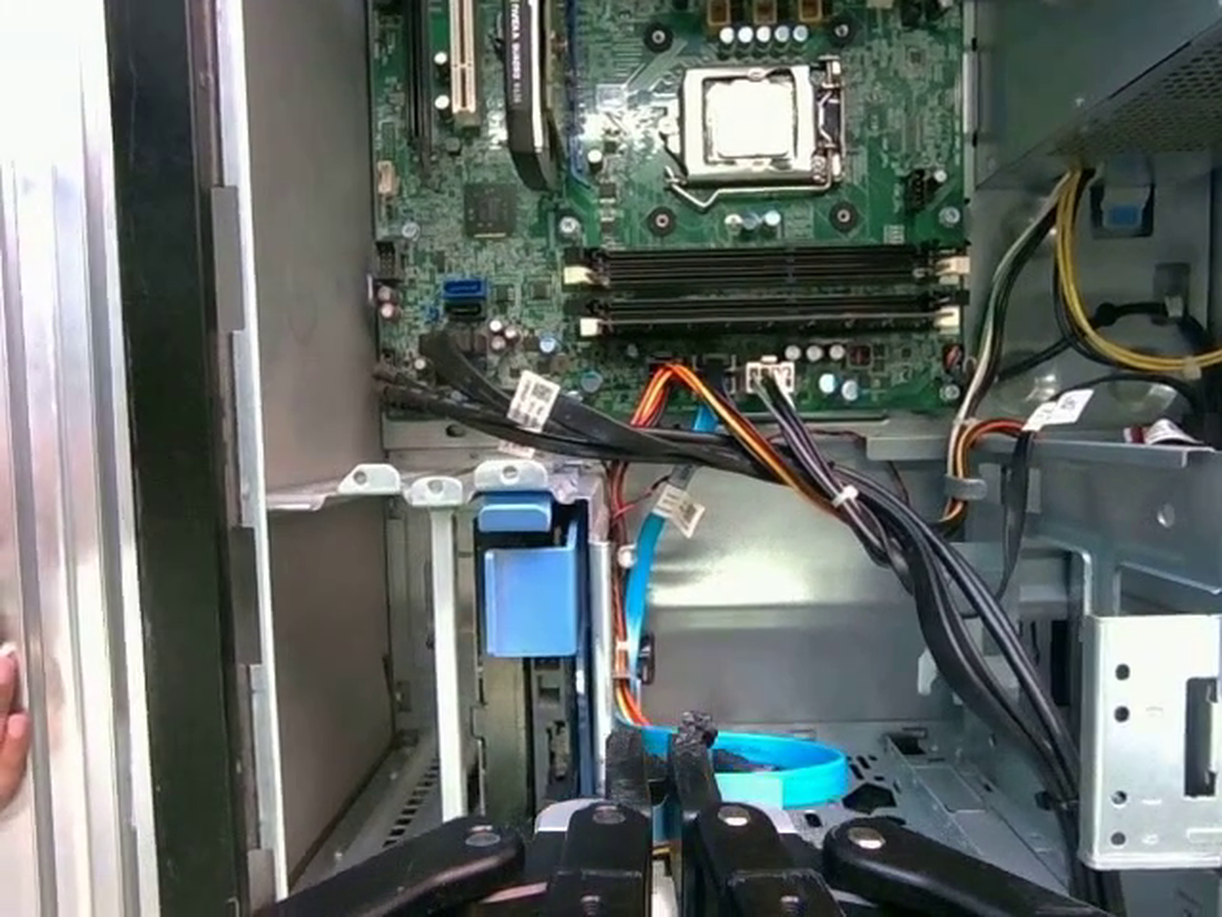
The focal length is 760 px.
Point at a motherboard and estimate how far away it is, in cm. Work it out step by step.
Position in the image: (625, 186)
Endpoints: (375, 208), (963, 208)
Size in pixels = 963 − 375 = 588 px
Real size ≈ 24.3 cm
Distance = focal length × real size ÷ size in pixels = 760 × 24.3 ÷ 588 = 31.4 cm
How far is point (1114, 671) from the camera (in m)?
0.173
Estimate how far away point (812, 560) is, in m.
0.337
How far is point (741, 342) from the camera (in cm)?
30.9
